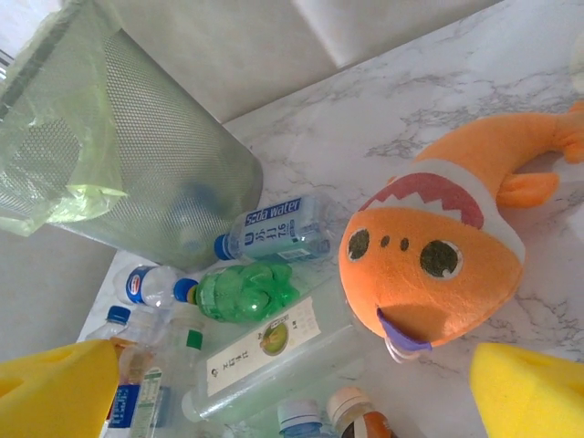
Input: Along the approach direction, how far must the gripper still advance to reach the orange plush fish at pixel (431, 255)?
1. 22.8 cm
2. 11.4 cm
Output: 2
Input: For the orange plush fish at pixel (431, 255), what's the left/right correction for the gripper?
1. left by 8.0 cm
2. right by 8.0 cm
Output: 2
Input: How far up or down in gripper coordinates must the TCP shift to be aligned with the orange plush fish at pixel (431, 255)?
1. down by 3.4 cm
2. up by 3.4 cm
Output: 1
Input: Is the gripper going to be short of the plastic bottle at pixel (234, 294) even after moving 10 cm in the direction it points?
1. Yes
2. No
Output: 1
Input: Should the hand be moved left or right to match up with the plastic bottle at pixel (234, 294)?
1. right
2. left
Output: 2
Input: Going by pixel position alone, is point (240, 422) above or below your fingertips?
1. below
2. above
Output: 1
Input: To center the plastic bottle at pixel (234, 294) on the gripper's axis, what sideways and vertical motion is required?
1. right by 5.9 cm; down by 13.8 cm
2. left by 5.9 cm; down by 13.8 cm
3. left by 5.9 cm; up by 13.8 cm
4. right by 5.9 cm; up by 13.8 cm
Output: 2
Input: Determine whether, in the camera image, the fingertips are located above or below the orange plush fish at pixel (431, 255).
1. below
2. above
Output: 1
